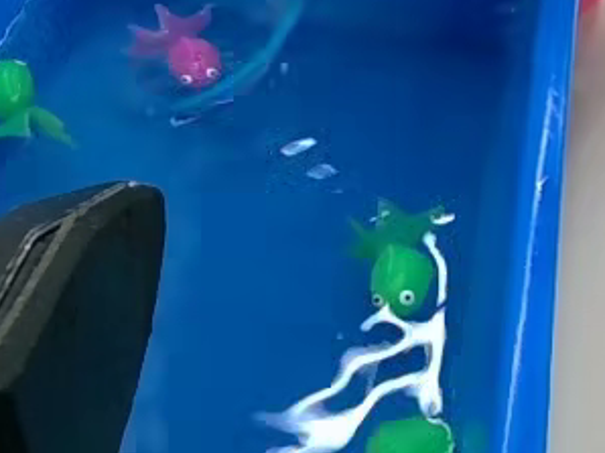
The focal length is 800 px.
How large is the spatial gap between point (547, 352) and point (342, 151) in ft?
0.41

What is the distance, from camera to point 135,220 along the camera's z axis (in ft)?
0.29

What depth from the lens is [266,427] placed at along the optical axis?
18.7cm

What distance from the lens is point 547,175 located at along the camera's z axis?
16.1 centimetres

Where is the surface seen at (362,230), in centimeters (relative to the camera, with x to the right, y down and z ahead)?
(1.7, 0.1, 22.0)

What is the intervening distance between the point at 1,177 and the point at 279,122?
0.270 ft

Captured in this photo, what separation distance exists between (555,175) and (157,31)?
0.549ft

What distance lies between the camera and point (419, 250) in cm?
21.3

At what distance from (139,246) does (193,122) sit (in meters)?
0.17

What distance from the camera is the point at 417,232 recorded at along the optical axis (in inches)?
8.63

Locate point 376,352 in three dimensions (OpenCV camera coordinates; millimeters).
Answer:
(19, 31, 197)

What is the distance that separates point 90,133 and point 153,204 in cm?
16.5

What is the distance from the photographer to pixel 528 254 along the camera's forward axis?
145 millimetres

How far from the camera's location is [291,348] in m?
0.20

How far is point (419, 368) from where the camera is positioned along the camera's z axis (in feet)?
0.64

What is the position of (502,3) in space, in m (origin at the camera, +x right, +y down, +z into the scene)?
(0.065, -0.072, 0.252)

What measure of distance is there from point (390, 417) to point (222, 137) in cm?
10.4

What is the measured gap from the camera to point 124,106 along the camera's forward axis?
10.20 inches
